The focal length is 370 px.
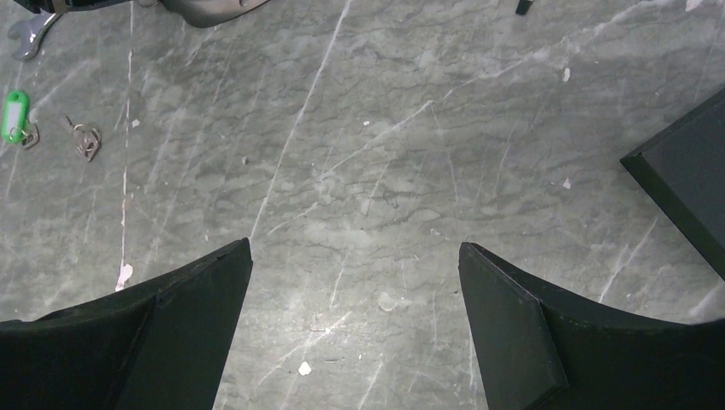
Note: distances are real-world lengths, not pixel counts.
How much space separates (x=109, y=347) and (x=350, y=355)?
8.28 inches

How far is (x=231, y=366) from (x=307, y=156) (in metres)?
0.172

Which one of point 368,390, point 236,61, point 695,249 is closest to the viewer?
point 695,249

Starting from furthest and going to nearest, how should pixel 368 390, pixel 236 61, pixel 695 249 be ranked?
pixel 236 61
pixel 368 390
pixel 695 249

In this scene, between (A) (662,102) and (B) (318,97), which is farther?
(B) (318,97)

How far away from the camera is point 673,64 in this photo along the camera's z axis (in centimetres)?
21.2

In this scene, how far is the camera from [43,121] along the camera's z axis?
337 millimetres

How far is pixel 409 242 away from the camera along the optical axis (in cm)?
25.0

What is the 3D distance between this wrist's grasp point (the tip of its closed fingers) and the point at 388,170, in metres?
0.114

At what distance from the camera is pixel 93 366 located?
0.065 meters

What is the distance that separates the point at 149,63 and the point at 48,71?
11.4 cm

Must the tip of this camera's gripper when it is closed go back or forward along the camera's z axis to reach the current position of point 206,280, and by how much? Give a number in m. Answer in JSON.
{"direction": "back", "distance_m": 0.040}

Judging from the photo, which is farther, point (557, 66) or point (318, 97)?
point (318, 97)

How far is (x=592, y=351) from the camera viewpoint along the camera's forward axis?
61 mm

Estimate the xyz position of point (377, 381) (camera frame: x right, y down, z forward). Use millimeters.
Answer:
(6, 123, 255)

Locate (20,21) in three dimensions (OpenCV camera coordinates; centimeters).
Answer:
(-32.4, -16.9, 34.3)

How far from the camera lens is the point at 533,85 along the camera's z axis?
231 millimetres

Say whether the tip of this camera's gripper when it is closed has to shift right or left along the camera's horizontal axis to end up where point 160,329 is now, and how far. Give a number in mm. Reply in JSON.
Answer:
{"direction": "left", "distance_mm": 43}

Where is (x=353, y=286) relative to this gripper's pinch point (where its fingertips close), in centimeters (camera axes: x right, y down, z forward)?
(-0.5, 4.0, 11.0)

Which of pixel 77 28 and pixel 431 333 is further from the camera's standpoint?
pixel 77 28

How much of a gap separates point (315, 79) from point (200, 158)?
11.2 centimetres

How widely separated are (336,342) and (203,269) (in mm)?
175

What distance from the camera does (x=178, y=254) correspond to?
0.298 m

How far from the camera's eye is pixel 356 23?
0.261m

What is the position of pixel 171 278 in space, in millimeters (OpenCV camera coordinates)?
(-54, 21, 100)

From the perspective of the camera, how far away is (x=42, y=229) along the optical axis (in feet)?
1.105

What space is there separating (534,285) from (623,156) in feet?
0.560
